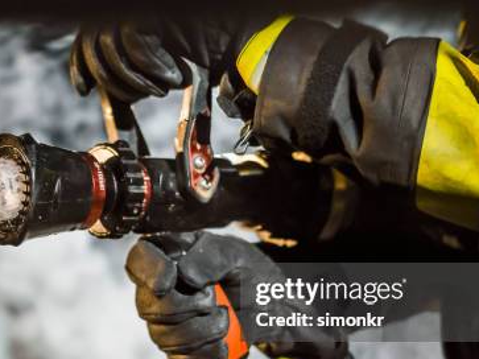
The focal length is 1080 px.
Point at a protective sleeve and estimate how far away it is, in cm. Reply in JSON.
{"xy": [426, 120], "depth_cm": 91.1}
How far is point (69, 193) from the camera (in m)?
1.001
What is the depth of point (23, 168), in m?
0.975
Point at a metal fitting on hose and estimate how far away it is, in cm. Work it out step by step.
Position in the image: (124, 190)
Endpoints: (122, 235), (123, 141)
Size in pixels = √((123 − 122)² + (235 − 141)²) = 94 px
Physical size ≈ 9.3 cm
Depth = focal length × physical size / size in pixels = 1080 × 9.3 / 94 = 106.9 cm
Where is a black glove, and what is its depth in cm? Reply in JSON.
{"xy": [199, 314], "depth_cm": 111.9}
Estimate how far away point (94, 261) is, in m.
1.449
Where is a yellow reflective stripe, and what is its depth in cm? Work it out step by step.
Position in the image: (457, 141)
Endpoints: (453, 222), (461, 54)
Size in pixels = √((461 − 453)² + (222 − 54)²) = 168 px
Physical size ≈ 14.2 cm
Depth = focal length × physical size / size in pixels = 1080 × 14.2 / 168 = 91.3 cm
